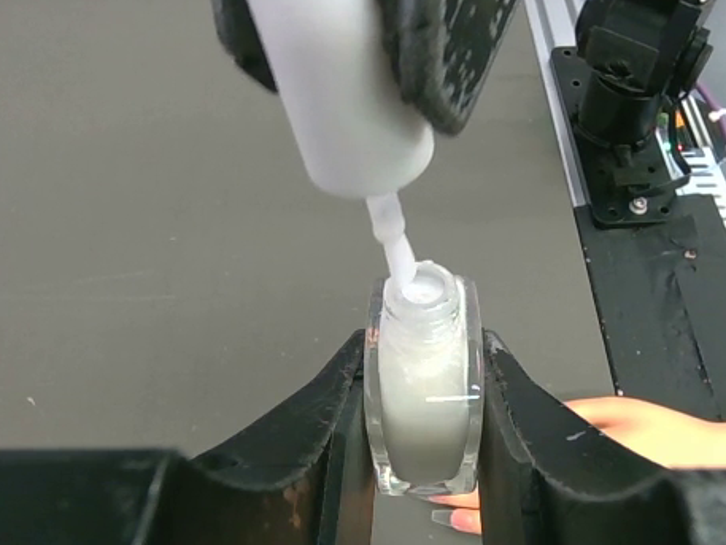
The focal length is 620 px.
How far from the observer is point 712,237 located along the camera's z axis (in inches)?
17.41

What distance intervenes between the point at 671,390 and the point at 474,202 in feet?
0.641

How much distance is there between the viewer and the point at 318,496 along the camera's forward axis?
0.071 meters

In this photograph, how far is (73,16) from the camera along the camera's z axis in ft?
2.012

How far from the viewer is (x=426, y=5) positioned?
0.054 m

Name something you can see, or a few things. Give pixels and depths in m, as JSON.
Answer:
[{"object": "white cylindrical cap", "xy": [328, 42], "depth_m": 0.057}, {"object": "thin brush stem", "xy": [396, 240], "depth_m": 0.091}]

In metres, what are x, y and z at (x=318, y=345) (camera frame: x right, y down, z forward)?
(-0.029, 0.049, 0.420)

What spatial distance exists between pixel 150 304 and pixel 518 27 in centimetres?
41.7

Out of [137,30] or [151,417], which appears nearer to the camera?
[151,417]

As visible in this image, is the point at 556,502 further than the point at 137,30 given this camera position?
No

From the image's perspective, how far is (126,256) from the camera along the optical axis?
0.464m

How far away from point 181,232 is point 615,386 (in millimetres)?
327

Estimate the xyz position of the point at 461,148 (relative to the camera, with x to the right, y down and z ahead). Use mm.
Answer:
(81, -102, 506)

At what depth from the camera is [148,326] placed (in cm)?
43.4

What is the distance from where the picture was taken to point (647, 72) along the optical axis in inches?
15.28

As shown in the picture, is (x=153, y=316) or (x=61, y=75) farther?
(x=61, y=75)

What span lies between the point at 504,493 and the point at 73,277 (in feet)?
1.430

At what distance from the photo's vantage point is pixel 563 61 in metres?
0.541
